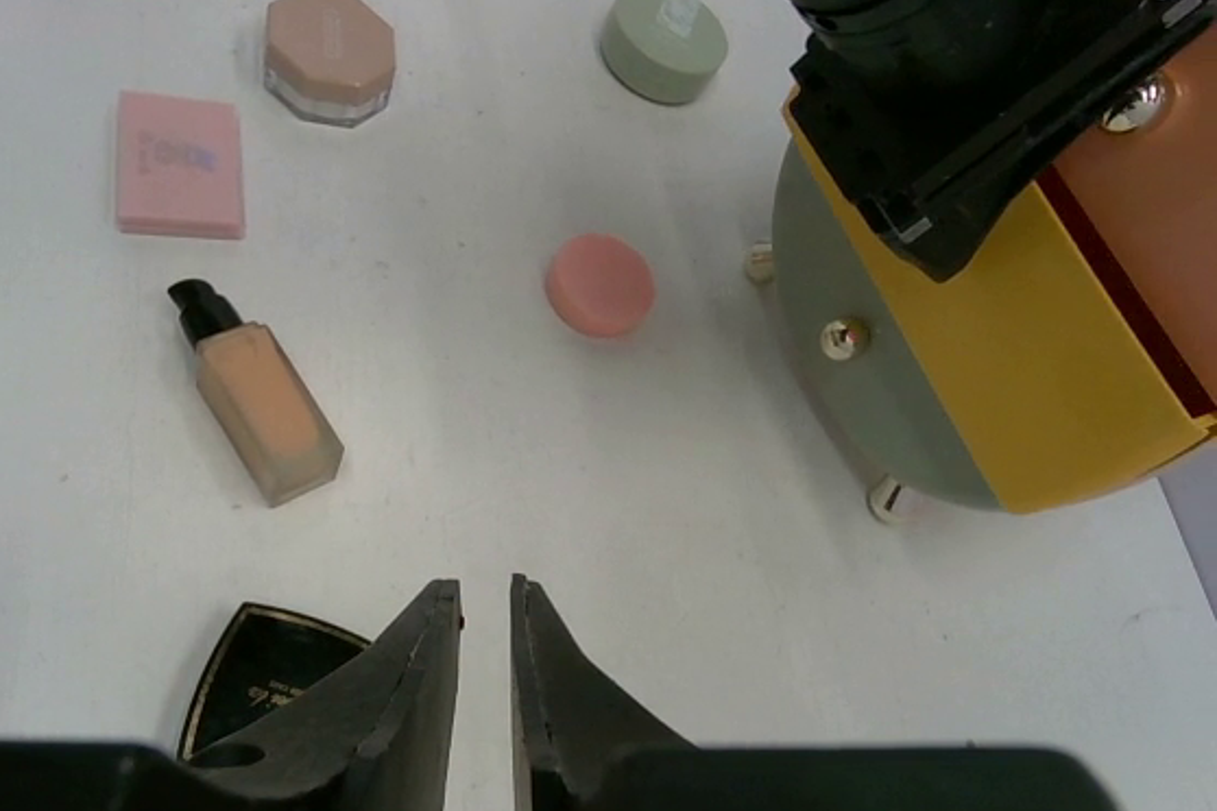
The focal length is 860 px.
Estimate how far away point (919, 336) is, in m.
0.366
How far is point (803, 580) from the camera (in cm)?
42.7
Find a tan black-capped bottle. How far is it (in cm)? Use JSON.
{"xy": [280, 430], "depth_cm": 33.7}
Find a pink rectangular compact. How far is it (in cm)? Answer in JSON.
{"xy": [177, 144], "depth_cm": 39.6}
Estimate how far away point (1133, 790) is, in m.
0.444
